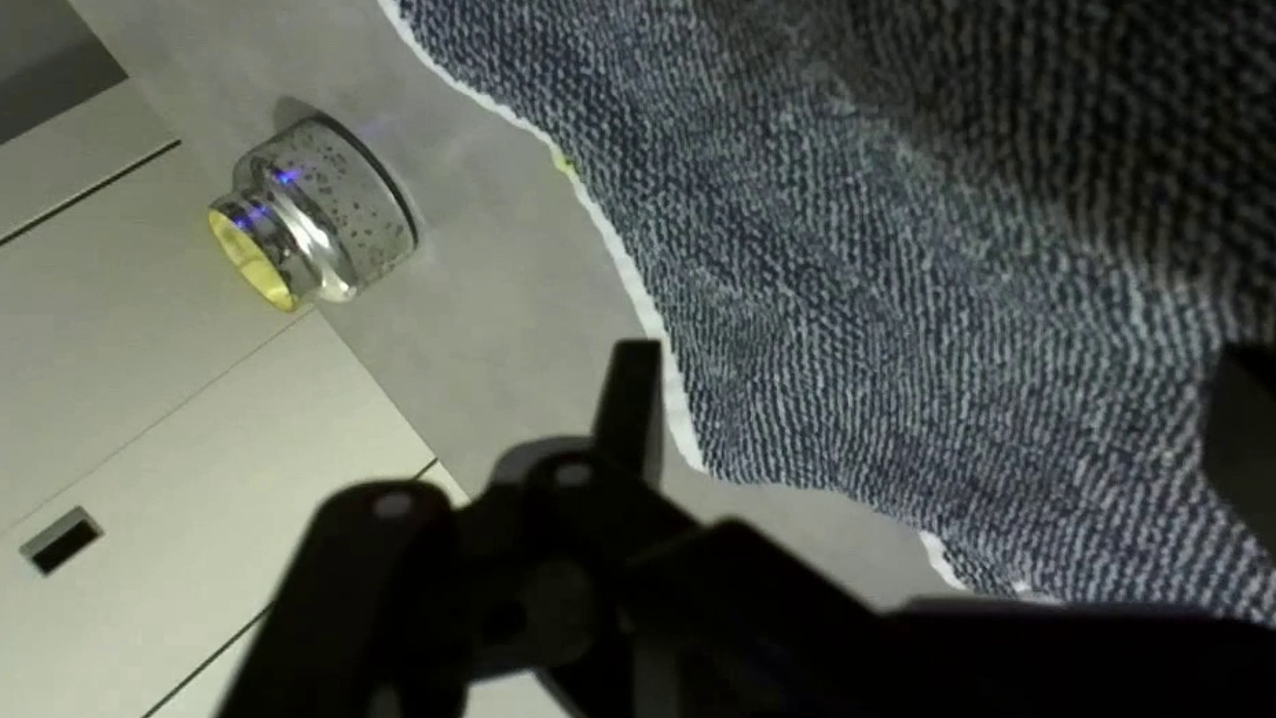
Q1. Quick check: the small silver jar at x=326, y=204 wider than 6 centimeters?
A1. Yes.

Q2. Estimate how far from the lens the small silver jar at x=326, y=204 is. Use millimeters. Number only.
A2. 445

